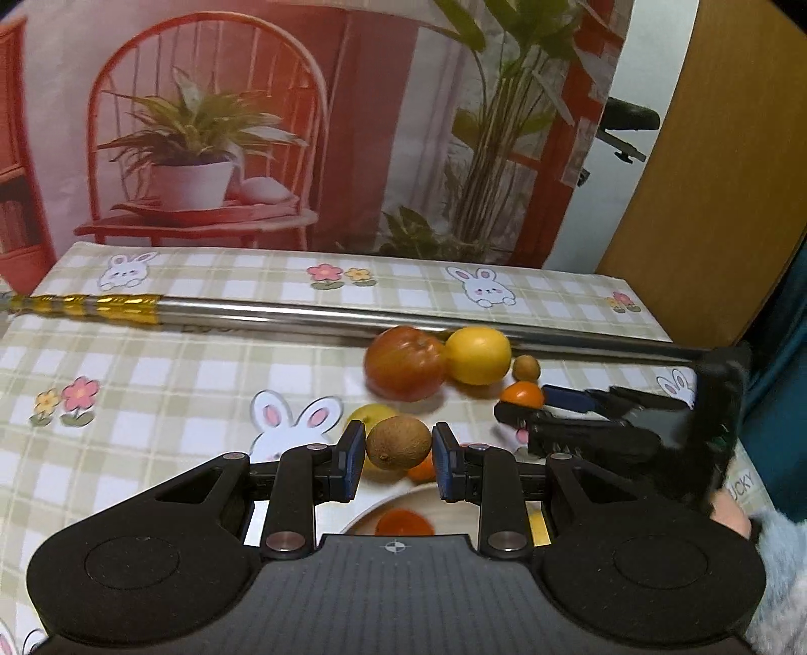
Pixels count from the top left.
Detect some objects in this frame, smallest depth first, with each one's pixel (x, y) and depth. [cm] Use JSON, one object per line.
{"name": "white plate", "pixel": [424, 500], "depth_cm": 23.4}
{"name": "yellow lemon", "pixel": [370, 414], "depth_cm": 25.4}
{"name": "yellow lemon", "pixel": [475, 355], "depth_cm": 31.7}
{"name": "metal pole", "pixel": [362, 325], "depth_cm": 34.6}
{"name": "black bicycle seat", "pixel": [618, 115], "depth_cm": 66.8}

